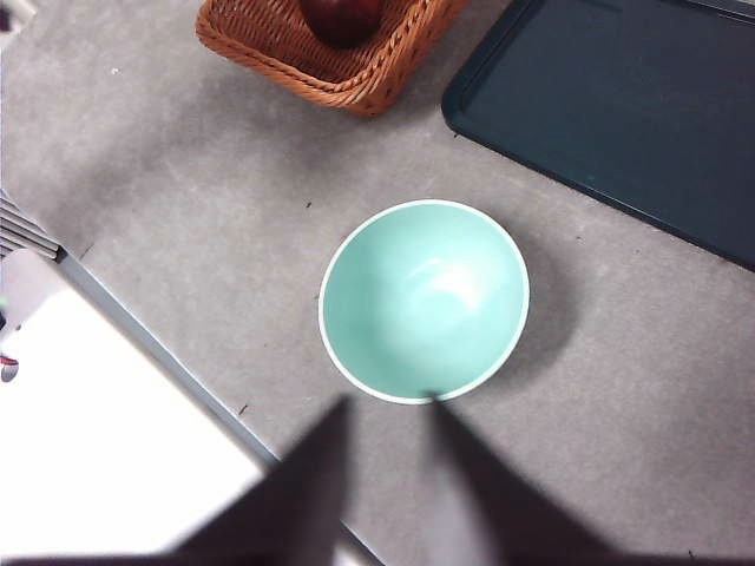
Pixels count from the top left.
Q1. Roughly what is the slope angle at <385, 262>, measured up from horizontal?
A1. around 62 deg

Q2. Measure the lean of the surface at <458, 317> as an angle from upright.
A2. around 87 deg

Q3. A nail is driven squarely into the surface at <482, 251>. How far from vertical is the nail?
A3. around 73 deg

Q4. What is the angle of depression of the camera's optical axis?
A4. around 62 deg

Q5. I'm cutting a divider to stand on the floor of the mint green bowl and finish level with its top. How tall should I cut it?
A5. around 5.5 cm

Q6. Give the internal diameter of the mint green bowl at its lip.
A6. around 10.7 cm

